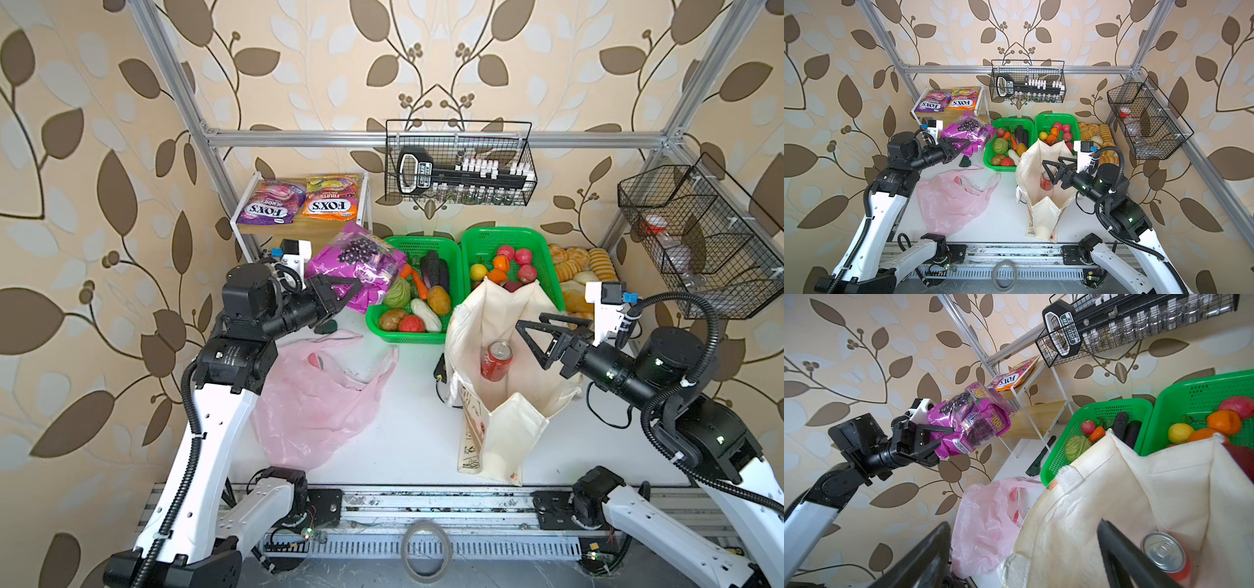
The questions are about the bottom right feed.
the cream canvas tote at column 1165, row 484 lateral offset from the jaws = right 7.4 in
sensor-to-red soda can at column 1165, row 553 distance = 10.2 in
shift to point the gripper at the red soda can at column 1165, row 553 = right 8.7 in, down 7.2 in
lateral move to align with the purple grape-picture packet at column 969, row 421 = left 3.9 in
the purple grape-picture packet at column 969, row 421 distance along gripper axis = 8.8 in
